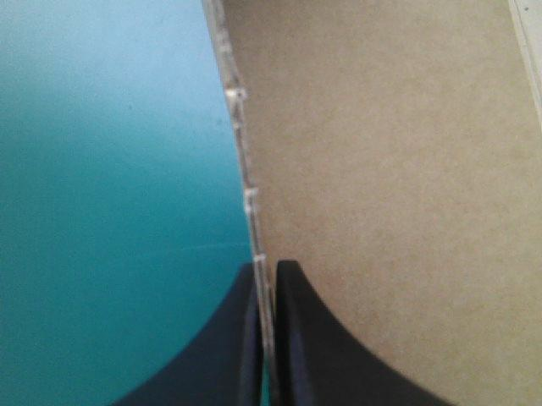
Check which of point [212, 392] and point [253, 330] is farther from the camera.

point [253, 330]

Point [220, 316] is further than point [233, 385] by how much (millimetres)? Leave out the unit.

24

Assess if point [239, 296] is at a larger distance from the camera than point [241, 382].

yes

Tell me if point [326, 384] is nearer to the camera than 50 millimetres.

no

